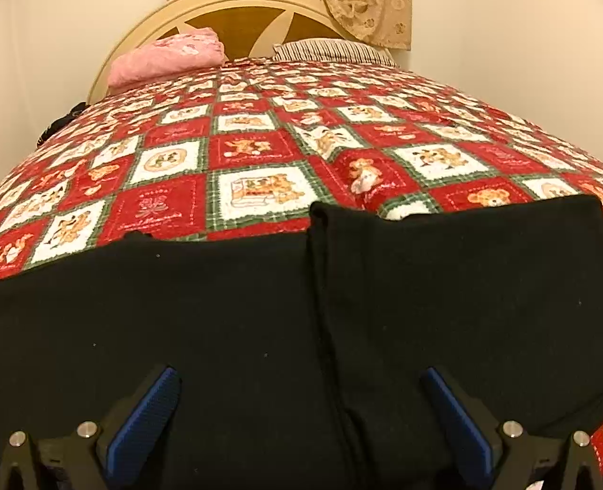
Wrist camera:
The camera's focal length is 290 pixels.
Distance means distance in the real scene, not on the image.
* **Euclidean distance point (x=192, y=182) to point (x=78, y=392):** 196 mm.
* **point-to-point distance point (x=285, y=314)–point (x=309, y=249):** 38 mm.
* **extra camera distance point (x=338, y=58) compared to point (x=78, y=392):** 1147 mm.
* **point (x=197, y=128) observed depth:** 354 mm.
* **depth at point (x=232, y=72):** 922 mm.
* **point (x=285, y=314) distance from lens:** 122 mm.
